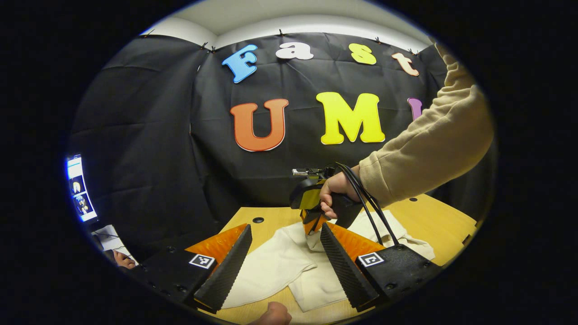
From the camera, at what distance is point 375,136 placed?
0.610 meters

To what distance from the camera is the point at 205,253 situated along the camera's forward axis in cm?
7.3

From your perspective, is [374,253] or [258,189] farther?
[258,189]

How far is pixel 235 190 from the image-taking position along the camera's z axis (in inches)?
29.65

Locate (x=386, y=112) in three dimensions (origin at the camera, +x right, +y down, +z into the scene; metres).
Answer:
(0.519, -0.325, 0.580)

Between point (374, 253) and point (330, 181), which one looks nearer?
point (374, 253)

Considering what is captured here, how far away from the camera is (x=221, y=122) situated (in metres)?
0.680

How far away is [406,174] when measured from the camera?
0.471 ft

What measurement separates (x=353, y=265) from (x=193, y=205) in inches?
33.61

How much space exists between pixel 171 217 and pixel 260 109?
0.809 meters

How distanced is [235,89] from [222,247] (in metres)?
0.840

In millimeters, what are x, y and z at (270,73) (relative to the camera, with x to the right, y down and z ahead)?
(-98, -579, 633)

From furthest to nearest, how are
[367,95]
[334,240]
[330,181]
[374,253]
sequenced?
[367,95] > [330,181] > [334,240] > [374,253]

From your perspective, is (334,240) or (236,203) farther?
(236,203)

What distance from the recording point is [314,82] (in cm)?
61.4

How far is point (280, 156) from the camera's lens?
2.242 feet

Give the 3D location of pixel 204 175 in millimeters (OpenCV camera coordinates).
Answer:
(-479, 61, 727)

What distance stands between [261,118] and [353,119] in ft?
1.477

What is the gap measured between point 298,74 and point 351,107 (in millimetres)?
338

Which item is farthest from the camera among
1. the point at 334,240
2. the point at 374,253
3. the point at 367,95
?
the point at 367,95

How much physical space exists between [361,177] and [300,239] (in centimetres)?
35.0

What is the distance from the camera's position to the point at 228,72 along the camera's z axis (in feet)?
2.127

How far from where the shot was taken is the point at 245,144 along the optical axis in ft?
2.258
